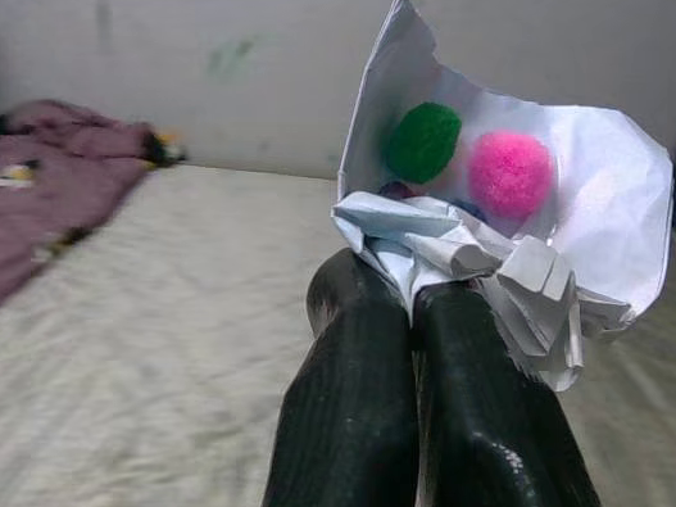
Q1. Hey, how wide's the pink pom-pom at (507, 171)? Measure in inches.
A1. 0.9

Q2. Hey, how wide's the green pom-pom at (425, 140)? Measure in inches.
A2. 0.6

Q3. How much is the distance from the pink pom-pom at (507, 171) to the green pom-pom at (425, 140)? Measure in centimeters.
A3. 2.4

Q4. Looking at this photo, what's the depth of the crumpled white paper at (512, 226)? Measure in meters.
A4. 0.133

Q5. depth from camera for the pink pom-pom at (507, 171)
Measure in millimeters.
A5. 134

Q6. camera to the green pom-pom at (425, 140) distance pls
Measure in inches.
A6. 5.0

